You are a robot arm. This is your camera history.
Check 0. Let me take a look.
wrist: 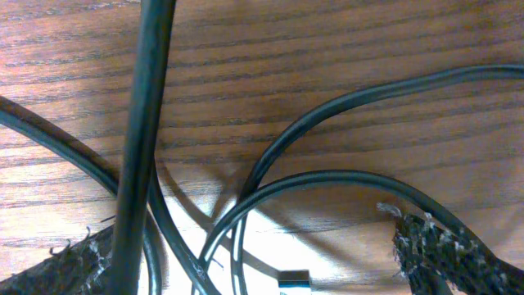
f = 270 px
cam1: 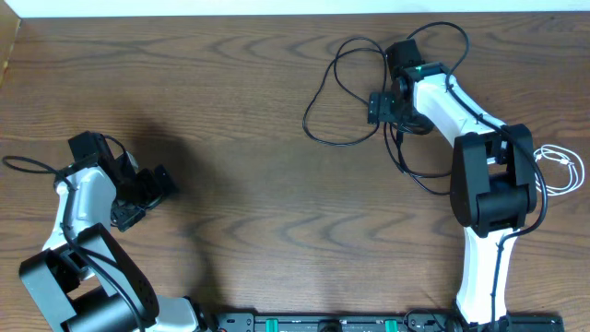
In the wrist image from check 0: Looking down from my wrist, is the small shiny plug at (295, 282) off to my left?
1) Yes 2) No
2
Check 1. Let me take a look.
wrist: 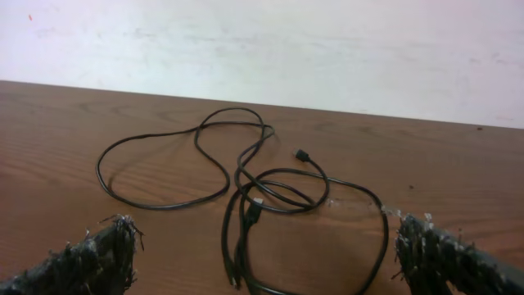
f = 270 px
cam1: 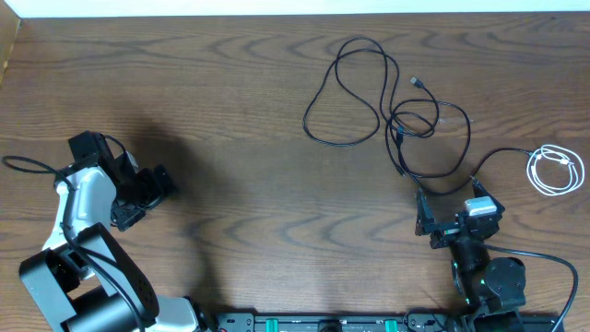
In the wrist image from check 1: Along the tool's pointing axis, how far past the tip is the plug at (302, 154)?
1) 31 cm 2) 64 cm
1
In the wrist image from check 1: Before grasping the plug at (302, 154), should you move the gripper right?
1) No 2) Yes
2
